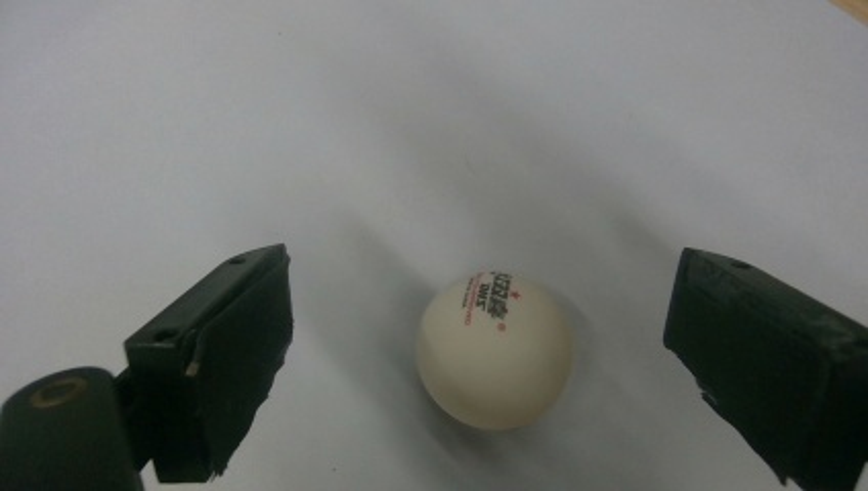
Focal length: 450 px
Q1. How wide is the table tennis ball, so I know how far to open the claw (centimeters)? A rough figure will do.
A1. 4 centimetres.

